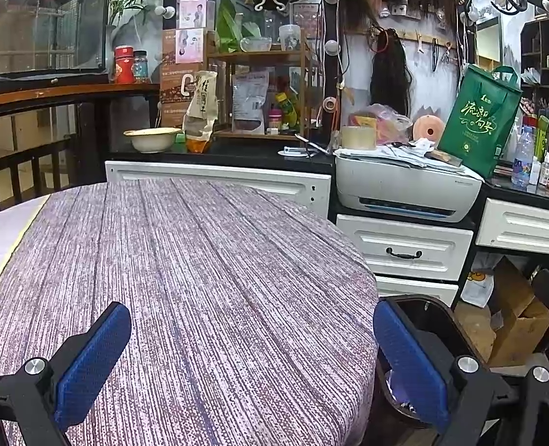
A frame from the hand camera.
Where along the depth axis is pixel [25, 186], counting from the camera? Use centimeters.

111.4 centimeters

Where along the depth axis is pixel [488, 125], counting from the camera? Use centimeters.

69.5 centimeters

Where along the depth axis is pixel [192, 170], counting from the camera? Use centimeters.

87.5 centimeters

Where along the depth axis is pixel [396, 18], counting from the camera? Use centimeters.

89.9 centimeters

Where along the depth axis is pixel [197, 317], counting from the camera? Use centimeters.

28.2 centimeters

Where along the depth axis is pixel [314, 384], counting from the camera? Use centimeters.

21.4 centimeters

